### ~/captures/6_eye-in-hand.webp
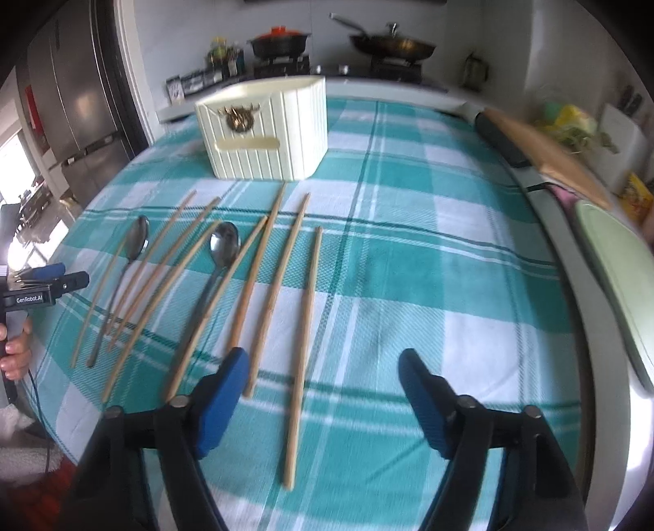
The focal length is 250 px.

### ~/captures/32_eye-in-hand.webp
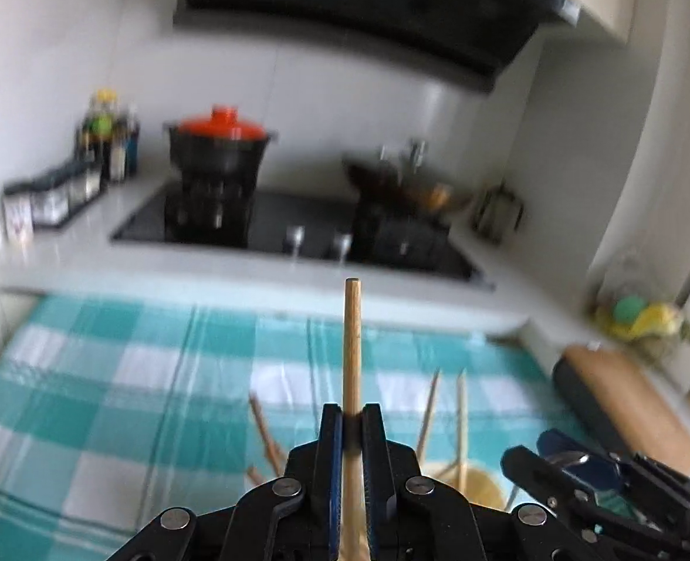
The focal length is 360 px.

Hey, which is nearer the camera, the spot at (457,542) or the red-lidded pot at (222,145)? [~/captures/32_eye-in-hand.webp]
the spot at (457,542)

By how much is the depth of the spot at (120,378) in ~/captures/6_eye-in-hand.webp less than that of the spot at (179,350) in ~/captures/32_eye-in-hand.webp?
26.9 centimetres

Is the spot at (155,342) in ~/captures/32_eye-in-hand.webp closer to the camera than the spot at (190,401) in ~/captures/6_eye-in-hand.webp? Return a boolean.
false

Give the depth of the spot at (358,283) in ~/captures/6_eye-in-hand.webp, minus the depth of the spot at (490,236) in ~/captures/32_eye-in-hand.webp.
-86.5 centimetres

